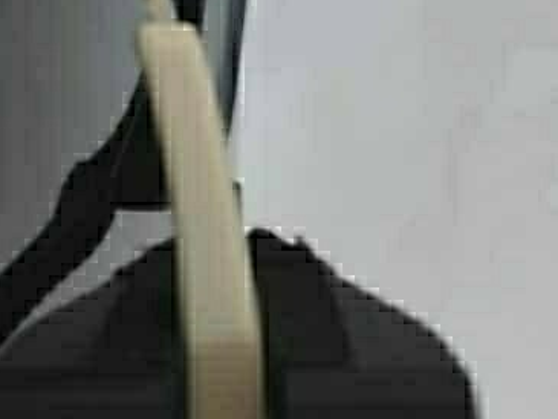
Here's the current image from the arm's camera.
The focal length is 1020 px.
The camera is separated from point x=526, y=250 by 83 cm.
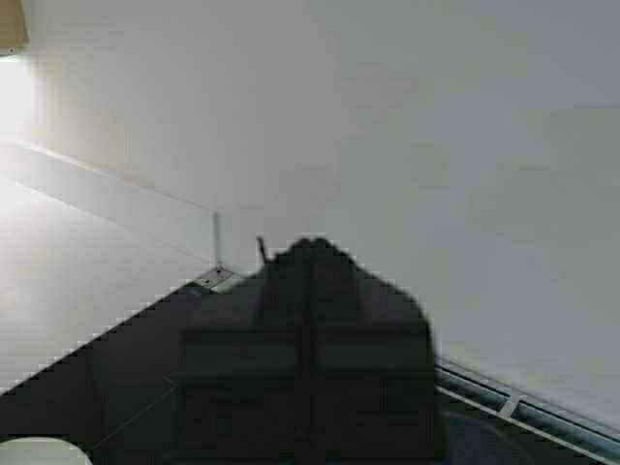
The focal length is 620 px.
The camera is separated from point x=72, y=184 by 122 cm.
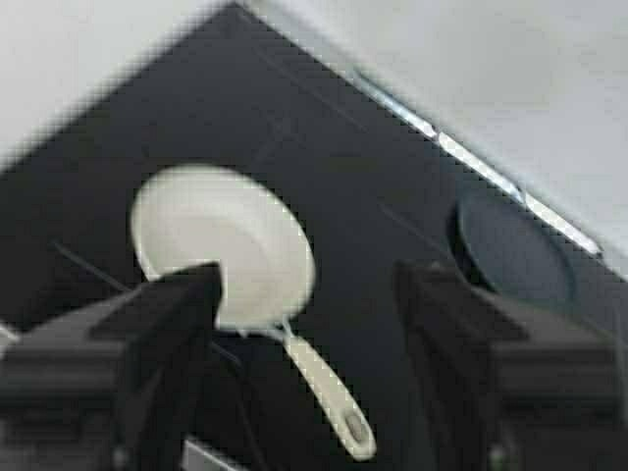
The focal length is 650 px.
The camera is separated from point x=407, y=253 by 73 cm.
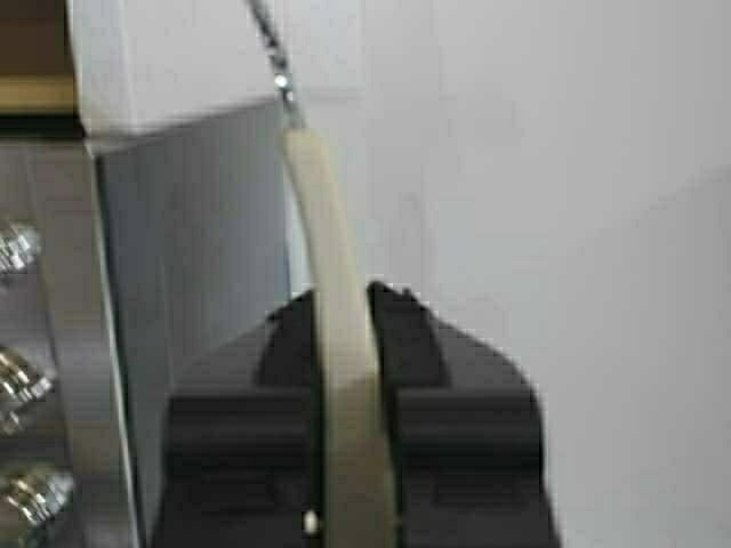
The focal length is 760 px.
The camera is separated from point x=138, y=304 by 43 cm.
